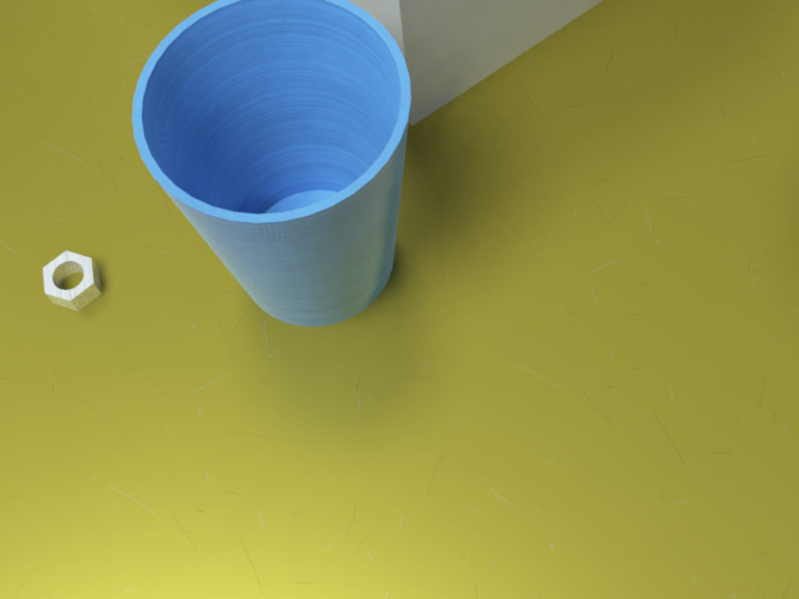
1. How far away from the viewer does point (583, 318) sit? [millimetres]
443 millimetres
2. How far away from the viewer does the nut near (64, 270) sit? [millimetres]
461 millimetres
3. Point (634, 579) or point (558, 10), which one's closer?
point (634, 579)
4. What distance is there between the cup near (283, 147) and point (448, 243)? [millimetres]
75 millimetres
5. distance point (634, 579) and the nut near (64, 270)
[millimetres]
247 millimetres
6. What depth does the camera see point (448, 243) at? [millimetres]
460 millimetres
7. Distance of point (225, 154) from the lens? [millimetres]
427 millimetres
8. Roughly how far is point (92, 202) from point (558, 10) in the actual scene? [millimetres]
209 millimetres
